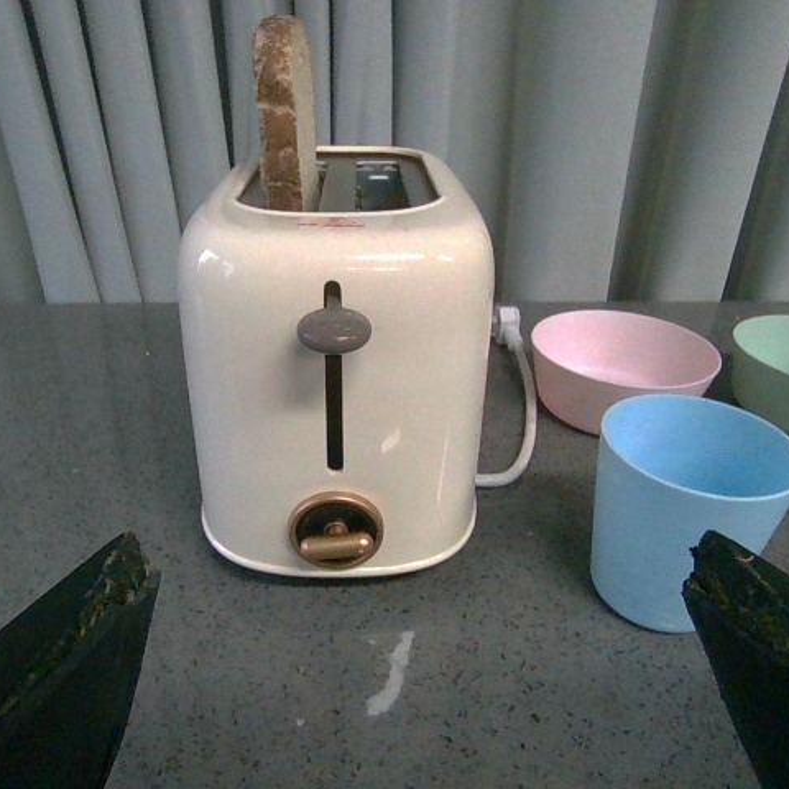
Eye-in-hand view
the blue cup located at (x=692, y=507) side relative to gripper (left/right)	right
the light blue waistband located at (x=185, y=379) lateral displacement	not in this picture
